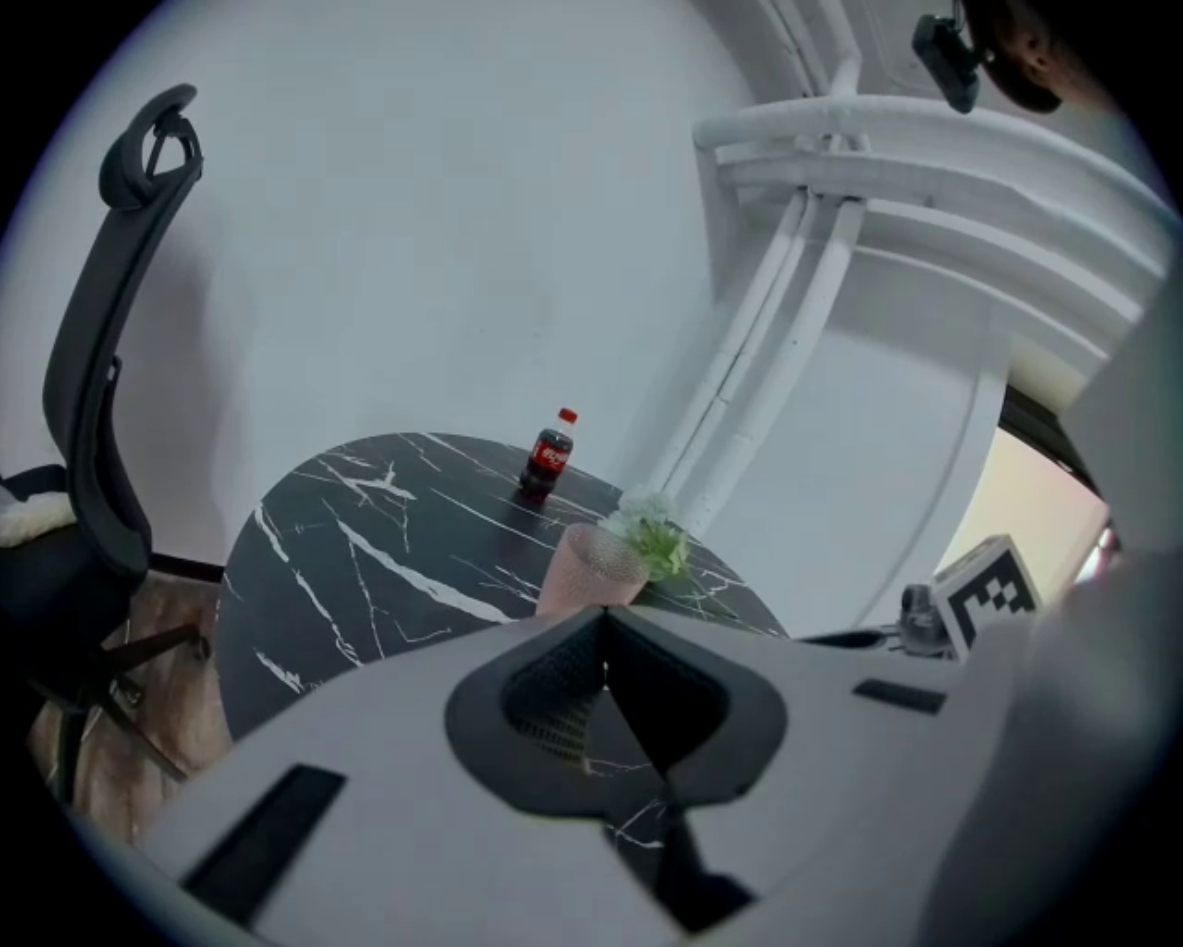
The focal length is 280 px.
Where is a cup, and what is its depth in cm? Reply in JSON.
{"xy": [588, 568], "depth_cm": 19.3}
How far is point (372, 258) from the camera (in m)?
0.427
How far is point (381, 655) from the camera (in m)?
0.139
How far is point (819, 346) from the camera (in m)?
0.756
